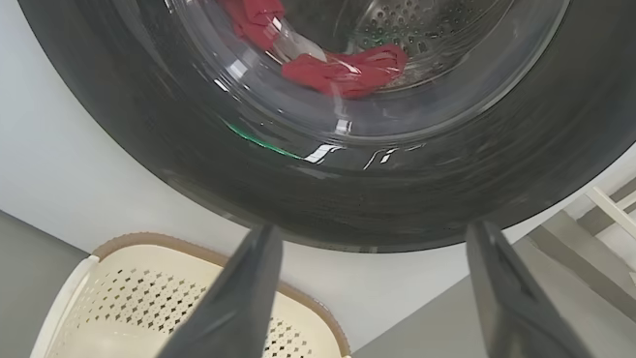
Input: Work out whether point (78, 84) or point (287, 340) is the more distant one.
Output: point (287, 340)
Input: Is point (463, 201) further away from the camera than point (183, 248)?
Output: no
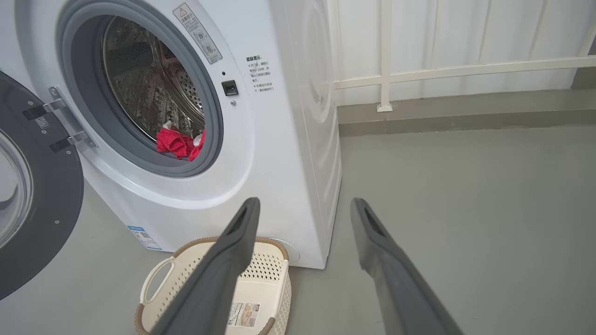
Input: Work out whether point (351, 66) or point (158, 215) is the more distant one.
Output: point (351, 66)
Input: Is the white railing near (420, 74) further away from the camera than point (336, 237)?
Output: yes
